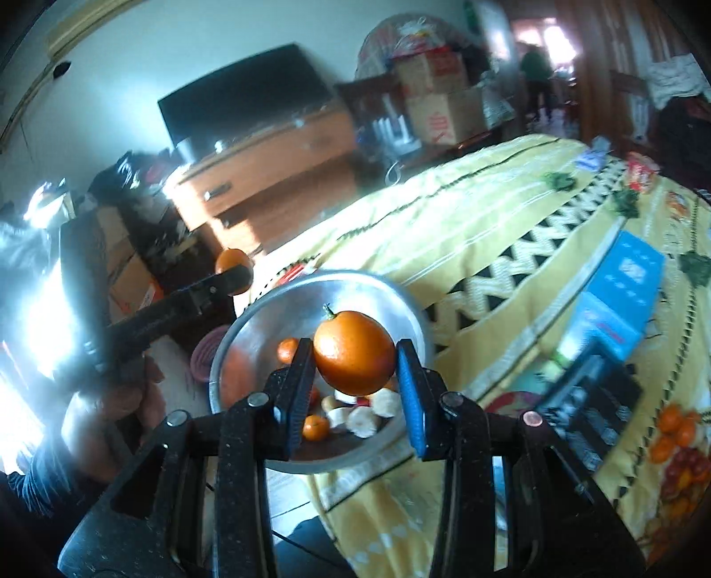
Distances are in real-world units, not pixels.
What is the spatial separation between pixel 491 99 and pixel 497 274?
1.767m

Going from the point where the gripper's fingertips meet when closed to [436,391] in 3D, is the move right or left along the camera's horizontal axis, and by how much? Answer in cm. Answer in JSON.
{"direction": "right", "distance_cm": 2.8}

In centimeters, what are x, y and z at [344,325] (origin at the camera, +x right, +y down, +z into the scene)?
(-0.3, 1.7, 11.1)

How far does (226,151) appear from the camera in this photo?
3.144ft

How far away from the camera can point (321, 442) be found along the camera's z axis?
0.933ft

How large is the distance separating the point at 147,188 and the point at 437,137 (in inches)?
65.08

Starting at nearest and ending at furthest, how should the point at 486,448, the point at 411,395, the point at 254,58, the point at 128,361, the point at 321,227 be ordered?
the point at 486,448, the point at 411,395, the point at 128,361, the point at 321,227, the point at 254,58

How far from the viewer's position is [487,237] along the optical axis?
0.507 meters

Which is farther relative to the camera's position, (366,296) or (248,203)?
(248,203)

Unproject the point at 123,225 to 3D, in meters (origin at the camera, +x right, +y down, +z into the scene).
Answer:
(-1.026, -0.262, 0.893)

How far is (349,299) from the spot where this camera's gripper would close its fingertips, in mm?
276

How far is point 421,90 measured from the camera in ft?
4.387

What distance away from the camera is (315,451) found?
26.7 cm

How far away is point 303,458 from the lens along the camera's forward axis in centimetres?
25.0

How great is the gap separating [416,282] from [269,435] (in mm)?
428

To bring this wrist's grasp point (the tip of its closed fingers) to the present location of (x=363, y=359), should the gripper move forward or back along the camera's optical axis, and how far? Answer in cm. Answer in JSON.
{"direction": "back", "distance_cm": 2.5}

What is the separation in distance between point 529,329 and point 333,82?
1.700 meters

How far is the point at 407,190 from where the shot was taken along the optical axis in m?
0.743

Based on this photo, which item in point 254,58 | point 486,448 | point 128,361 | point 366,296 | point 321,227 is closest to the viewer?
point 486,448

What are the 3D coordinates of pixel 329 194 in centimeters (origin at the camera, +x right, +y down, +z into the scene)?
(-10.5, -42.9, 127.9)

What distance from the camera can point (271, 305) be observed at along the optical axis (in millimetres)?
407

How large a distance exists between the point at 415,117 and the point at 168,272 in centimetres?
166.9

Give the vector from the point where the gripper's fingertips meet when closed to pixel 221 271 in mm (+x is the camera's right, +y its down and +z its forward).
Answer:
(-112, -47, 86)

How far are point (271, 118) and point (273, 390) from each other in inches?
54.09

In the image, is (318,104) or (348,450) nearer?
(348,450)

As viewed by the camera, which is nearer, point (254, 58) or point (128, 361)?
point (128, 361)

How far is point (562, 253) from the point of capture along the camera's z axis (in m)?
0.407
